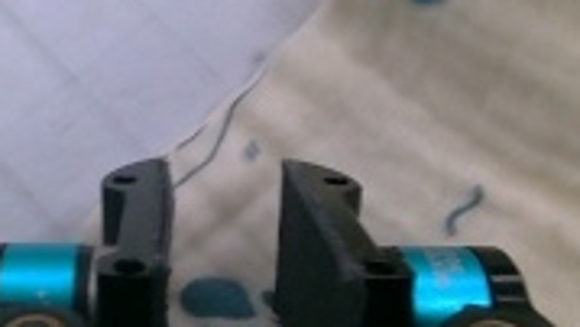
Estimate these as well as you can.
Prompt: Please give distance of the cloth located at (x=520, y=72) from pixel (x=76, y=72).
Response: Just about 2.9 in.

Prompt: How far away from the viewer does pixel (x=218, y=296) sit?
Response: 3.8 in or so.

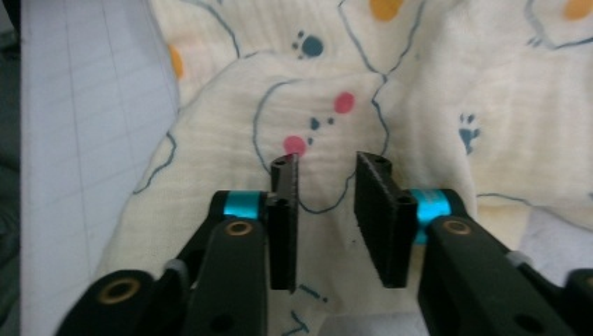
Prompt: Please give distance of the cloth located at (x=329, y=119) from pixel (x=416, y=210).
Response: Just about 2.0 in.

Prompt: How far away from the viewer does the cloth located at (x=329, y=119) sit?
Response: 4.3 in or so.

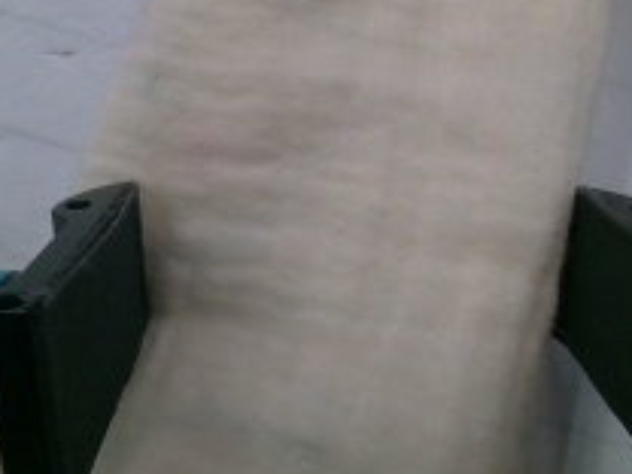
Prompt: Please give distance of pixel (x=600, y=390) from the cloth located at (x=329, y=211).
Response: Just about 1.6 in.

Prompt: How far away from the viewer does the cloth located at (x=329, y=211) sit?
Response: 3.5 in or so.

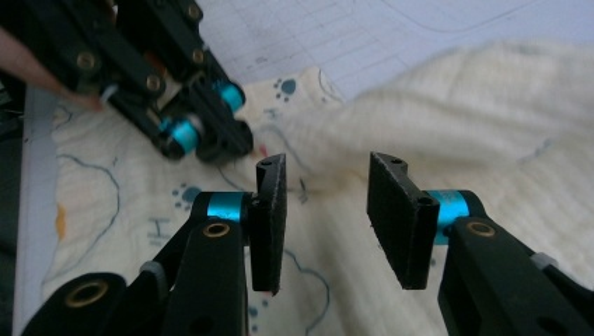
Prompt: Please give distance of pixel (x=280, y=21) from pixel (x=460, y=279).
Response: Just about 9.0 in.

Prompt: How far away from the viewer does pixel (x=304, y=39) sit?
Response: 8.8 in or so.

